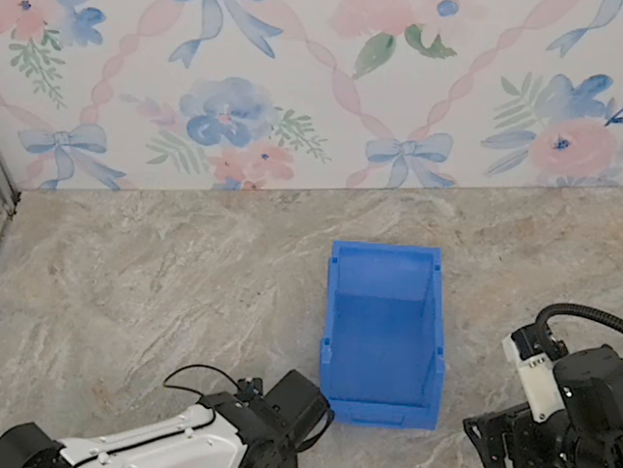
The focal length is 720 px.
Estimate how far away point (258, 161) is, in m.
1.208
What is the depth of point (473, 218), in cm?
119.7
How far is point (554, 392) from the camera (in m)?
0.628
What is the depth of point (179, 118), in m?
1.144
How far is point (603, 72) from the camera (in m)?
1.074
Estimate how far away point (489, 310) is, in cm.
107.9
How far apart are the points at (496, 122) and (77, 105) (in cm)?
66.2
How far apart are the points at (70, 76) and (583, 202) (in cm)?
85.3
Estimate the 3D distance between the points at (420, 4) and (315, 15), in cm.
14.7
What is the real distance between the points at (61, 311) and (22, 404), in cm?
15.6
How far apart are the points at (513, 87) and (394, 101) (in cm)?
18.1
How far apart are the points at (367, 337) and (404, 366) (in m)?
0.068
